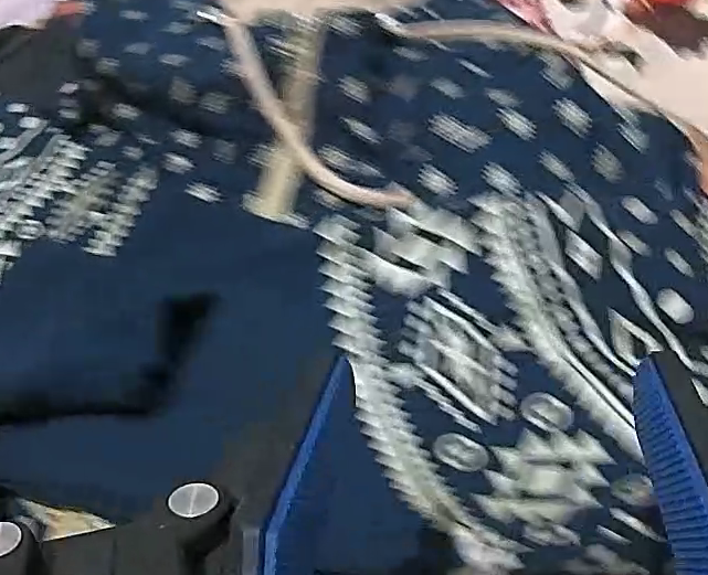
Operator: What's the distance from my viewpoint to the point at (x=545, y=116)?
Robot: 271 mm
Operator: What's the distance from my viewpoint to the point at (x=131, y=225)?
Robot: 317 mm
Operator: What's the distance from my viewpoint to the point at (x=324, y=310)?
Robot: 255 mm
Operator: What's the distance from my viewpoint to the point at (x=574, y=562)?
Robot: 167 mm
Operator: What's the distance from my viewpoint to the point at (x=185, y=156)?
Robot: 321 mm
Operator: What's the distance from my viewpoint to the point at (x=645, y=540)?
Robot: 172 mm
